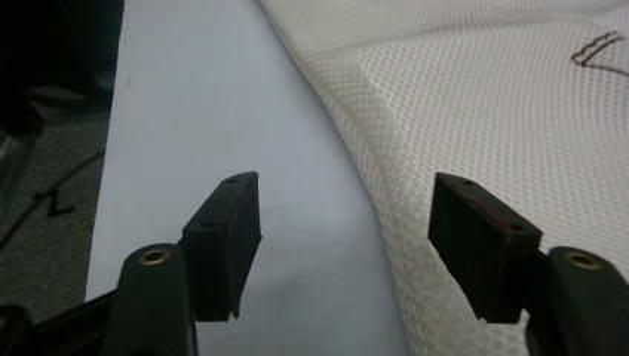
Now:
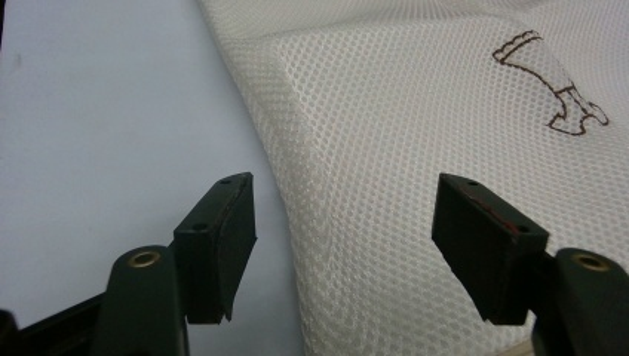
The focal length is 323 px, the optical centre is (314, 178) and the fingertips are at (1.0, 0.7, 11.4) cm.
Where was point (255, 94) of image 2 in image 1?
[338, 97]
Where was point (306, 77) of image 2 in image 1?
[386, 82]
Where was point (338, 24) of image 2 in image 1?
[413, 35]
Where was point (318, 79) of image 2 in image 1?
[397, 83]
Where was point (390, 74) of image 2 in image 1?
[467, 78]
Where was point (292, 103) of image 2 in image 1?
[378, 101]
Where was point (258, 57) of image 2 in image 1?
[340, 64]
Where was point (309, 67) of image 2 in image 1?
[388, 72]
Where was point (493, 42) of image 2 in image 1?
[571, 46]
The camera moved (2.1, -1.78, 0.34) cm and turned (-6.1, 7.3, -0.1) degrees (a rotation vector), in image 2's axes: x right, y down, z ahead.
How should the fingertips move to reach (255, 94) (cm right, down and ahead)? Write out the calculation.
In image 1: (338, 97)
Lens distortion: small
Without the rotation = (338, 97) rotated by (6.1, -7.3, 0.1) degrees = (297, 59)
Parallax in x = 297 − 255 = 42 px
Pixels from centre = 297 − 314 = -17 px
Depth = (focal length × move right − pixels from centre × move ahead) ÷ parallax = (323 × 2.1 − (-17) × 0.34) ÷ 42 = (678.3 − (-5.78)) ÷ 42 = 684.08 ÷ 42 = 16.3 cm
Right of the camera = (x − centre x) × depth ÷ focal length = (255 − 314) × 16.3 ÷ 323 = -3.0 cm
Down from the camera = (y − centre y) × depth ÷ focal length = (94 − 178) × 16.3 ÷ 323 = -4.2 cm
Offset = (right, down, depth) − fingertips = (-3.0, -4.2, 16.3) − (1.0, 0.7, 11.4) = (-4.0, -4.9, 4.9) cm
Between the fingers? no
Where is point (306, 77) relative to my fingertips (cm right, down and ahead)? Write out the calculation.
In image 1: (386, 82)
Lens distortion: small
Without the rotation = (386, 82) rotated by (6.1, -7.3, 0.1) degrees = (346, 46)
Parallax in x = 346 − 306 = 40 px
Pixels from centre = 346 − 314 = 32 px
Depth = (focal length × move right − pixels from centre × move ahead) ÷ parallax = (323 × 2.1 − 32 × 0.34) ÷ 40 = (678.3 − 10.88) ÷ 40 = 667.42 ÷ 40 = 16.7 cm
Right of the camera = (x − centre x) × depth ÷ focal length = (306 − 314) × 16.7 ÷ 323 = -0.4 cm
Down from the camera = (y − centre y) × depth ÷ focal length = (77 − 178) × 16.7 ÷ 323 = -5.2 cm
Offset = (right, down, depth) − fingertips = (-0.4, -5.2, 16.7) − (1.0, 0.7, 11.4) = (-1.4, -5.9, 5.3) cm
Between the fingers? no
